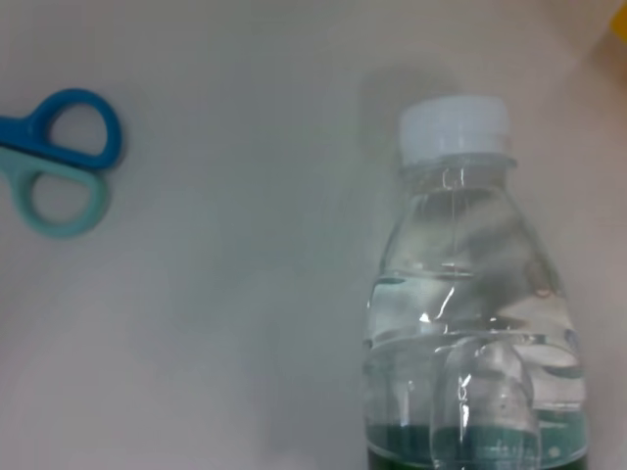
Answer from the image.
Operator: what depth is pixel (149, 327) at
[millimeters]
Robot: Depth: 211 millimeters.
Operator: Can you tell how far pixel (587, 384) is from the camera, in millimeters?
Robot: The camera is 192 millimeters from pixel (587, 384).
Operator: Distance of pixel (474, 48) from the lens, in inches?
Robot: About 8.0 inches from the camera.
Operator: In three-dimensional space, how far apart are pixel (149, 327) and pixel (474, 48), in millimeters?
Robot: roughly 149 millimeters
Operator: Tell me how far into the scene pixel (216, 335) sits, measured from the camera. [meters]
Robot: About 0.207 meters from the camera.
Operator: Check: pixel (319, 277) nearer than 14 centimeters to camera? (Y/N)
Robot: N
